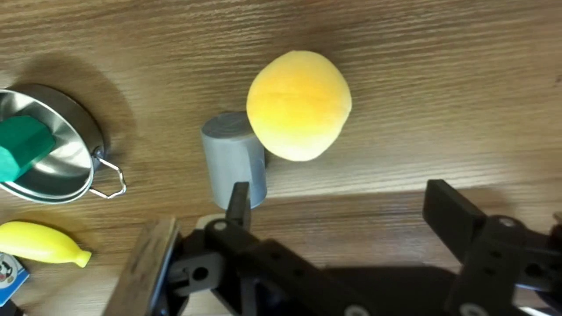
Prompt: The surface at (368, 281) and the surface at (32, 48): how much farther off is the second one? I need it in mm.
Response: 132 mm

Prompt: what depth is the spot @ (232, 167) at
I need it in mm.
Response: 218 mm

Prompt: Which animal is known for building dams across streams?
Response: The beaver is known for building dams across streams.

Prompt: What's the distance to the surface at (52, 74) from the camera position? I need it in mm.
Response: 231 mm

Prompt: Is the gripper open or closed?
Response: The gripper is open, with its two fingers spread apart.

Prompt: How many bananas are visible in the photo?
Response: There is one banana visible.

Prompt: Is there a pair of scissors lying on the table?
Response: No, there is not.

